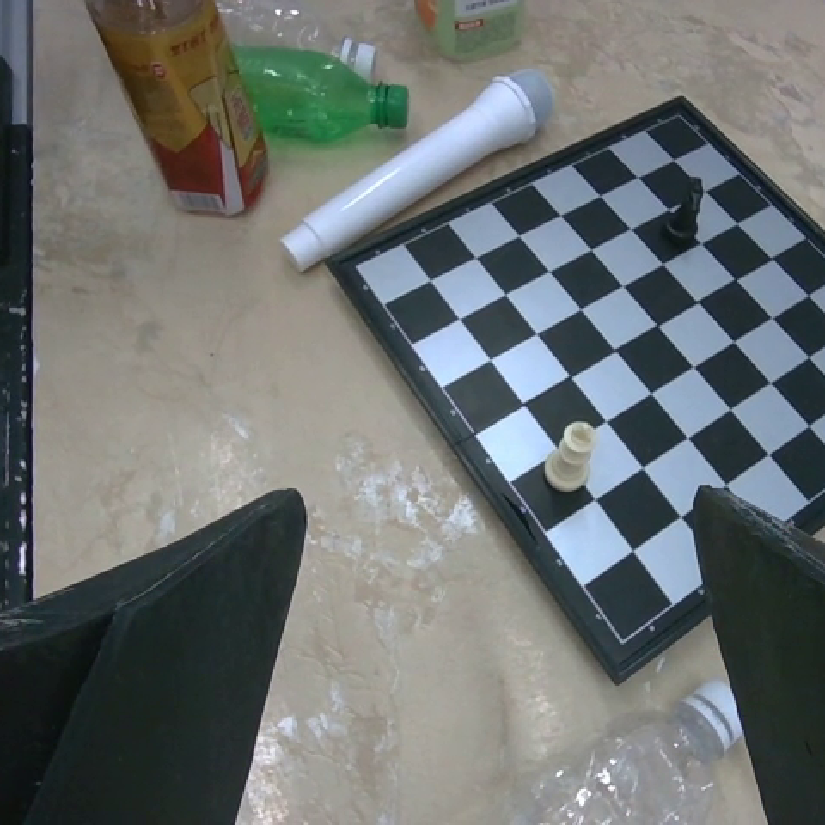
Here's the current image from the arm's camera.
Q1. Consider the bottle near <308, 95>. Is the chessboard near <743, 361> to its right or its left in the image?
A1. Right.

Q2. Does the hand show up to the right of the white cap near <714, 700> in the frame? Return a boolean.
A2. False

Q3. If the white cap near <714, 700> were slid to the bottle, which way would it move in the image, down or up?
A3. Up.

